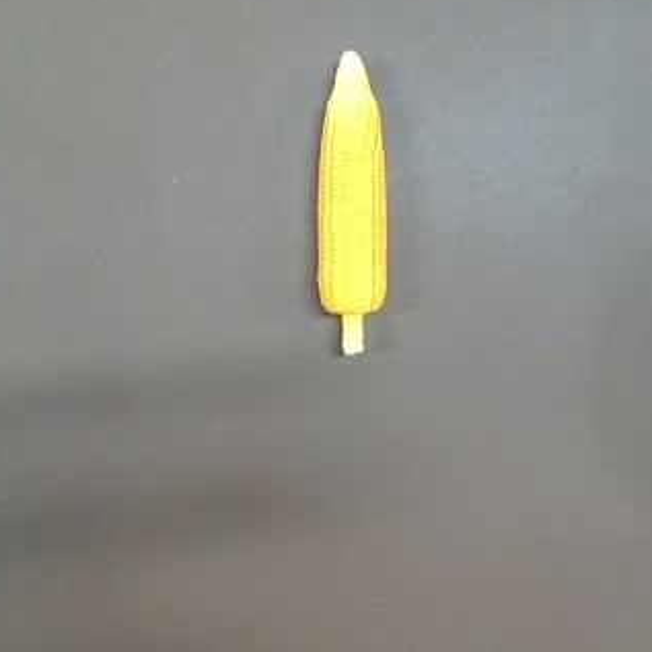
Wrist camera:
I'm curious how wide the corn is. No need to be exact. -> roughly 5 cm
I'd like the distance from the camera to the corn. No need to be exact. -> roughly 55 cm
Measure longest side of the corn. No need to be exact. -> roughly 21 cm
